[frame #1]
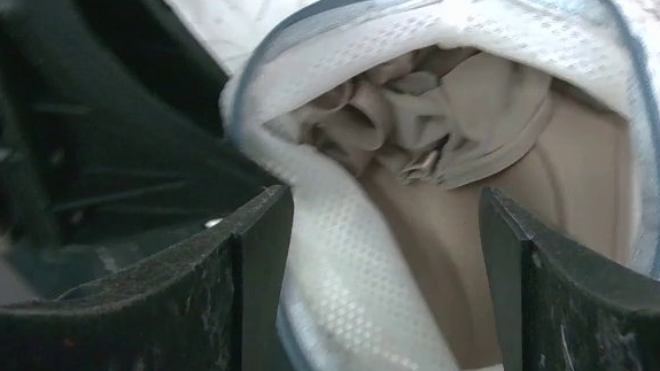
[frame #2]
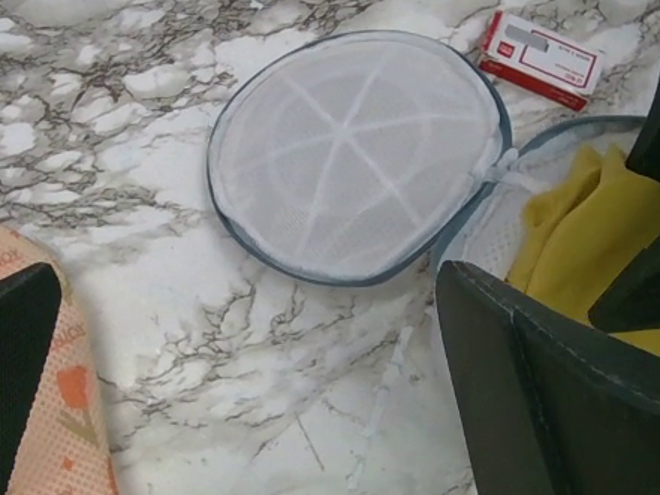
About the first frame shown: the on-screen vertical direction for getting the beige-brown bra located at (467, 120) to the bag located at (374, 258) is down
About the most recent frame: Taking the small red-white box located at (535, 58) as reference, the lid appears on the left side in the photo.
